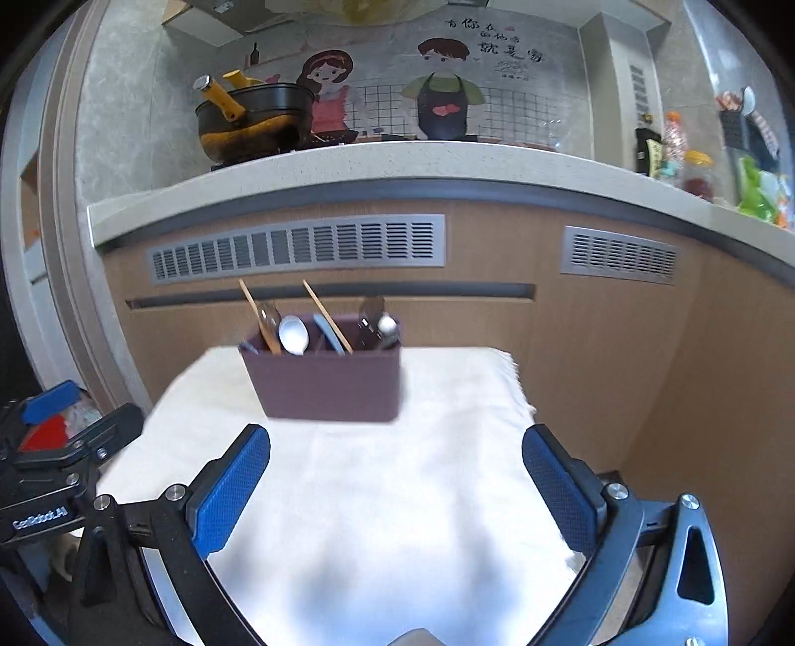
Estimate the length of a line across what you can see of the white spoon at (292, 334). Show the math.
Real size ≈ 3.8 cm
Endpoints: (278, 339), (307, 331)
Apparent size = √((307 − 278)² + (339 − 331)²) = 30 px
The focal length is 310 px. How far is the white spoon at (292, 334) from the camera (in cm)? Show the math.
Depth = focal length × real size / apparent size = 310 × 3.8 / 30 = 39.3 cm
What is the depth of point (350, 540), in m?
0.23
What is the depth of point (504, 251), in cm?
43.6
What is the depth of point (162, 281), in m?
0.50
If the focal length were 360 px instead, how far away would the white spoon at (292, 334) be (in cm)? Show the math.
Depth = focal length × real size / apparent size = 360 × 3.8 / 30 = 45.6 cm
